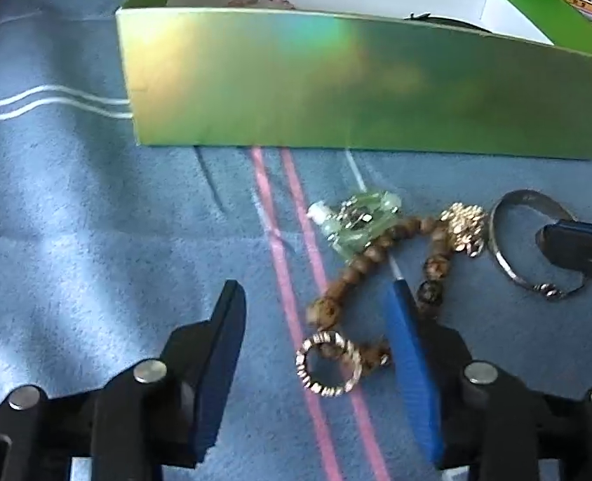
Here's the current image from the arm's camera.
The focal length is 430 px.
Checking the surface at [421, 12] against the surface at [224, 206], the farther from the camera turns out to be the surface at [421, 12].
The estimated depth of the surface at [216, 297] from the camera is 15.8 cm.
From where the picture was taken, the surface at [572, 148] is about 21.9 cm away.
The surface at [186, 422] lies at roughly 7.3 cm from the camera.
